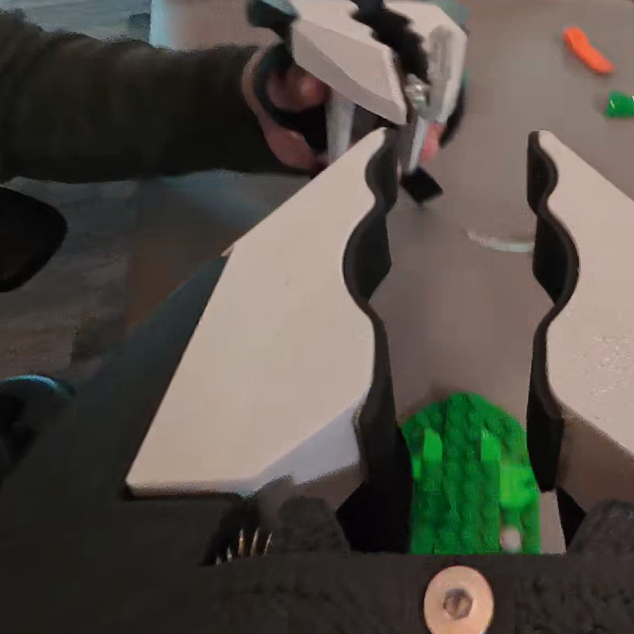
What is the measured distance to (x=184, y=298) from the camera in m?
0.096

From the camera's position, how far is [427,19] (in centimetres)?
20.7

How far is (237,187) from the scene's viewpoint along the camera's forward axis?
1.380 feet

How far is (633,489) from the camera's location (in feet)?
0.210

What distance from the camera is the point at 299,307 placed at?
0.296 feet

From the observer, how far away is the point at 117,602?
0.067 m

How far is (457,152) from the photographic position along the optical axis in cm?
40.3

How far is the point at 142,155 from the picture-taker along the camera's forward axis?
0.392m

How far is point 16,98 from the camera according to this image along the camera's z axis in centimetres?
39.5
